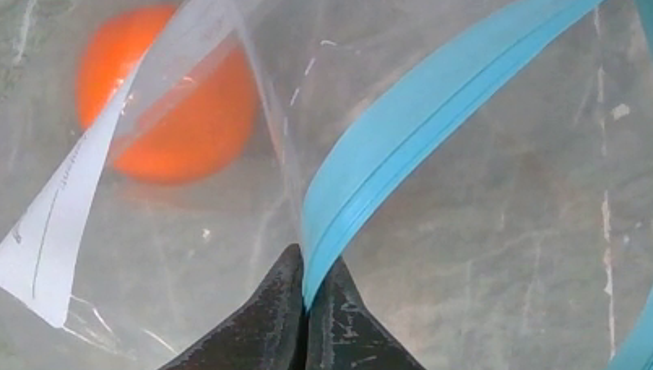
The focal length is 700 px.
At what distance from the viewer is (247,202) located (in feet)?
1.131

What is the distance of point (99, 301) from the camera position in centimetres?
35.9

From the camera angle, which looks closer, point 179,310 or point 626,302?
point 626,302

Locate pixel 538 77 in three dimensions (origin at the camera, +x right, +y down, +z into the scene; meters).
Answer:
(0.099, -0.050, 0.323)

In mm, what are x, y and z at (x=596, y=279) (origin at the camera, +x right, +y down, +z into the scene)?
(130, 45, 332)

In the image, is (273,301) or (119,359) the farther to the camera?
(119,359)

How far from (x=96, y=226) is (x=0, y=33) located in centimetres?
10.6

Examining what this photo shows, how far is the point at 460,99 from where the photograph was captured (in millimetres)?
115

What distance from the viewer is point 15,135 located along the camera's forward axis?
13.90 inches

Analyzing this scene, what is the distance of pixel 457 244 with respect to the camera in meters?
0.337

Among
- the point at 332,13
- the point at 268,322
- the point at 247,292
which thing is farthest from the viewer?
the point at 247,292

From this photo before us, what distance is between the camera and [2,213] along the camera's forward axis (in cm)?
35.9

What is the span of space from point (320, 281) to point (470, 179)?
0.740 ft

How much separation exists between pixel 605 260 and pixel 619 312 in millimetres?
27

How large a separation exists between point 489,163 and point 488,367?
10.1 cm

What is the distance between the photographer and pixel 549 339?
338 millimetres

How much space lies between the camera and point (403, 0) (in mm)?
321

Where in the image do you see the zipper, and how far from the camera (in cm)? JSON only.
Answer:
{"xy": [478, 64], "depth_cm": 11.8}
